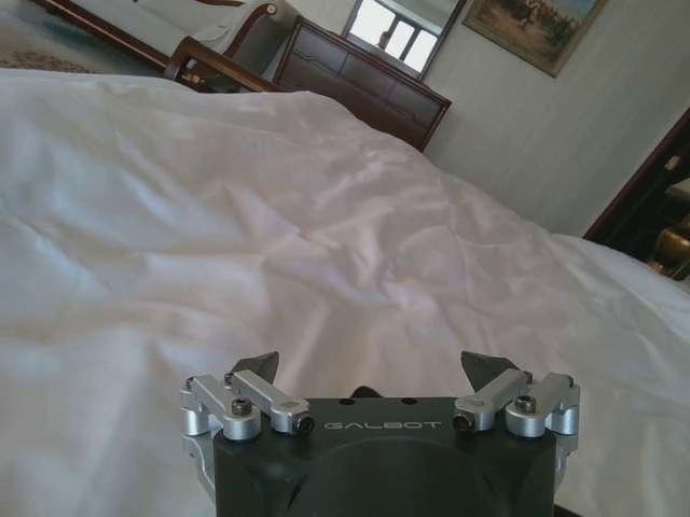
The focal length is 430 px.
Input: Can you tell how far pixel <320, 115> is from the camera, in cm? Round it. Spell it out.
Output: one hundred sixteen centimetres
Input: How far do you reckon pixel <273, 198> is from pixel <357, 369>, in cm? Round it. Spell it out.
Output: twenty-five centimetres
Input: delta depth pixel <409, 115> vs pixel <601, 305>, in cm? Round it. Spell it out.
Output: two hundred six centimetres
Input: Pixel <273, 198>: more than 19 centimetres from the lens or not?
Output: yep
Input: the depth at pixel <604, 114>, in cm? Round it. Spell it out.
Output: three hundred thirteen centimetres
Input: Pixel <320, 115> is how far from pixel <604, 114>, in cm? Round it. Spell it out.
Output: two hundred eighty-eight centimetres
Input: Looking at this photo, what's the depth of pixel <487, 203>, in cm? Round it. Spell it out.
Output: one hundred twenty-six centimetres
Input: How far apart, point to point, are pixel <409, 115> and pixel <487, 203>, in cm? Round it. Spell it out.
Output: one hundred seventy-nine centimetres
